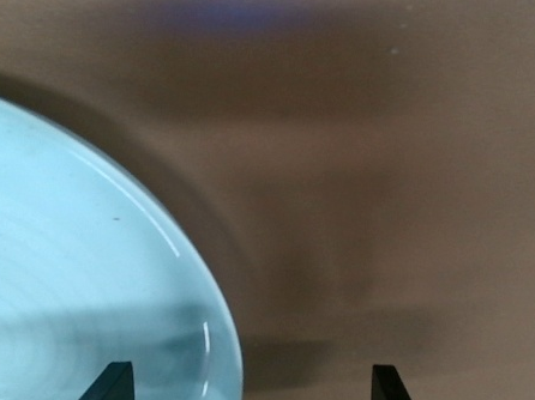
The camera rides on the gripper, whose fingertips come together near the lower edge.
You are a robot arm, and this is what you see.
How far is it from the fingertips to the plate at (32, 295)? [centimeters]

About 7.9 centimeters

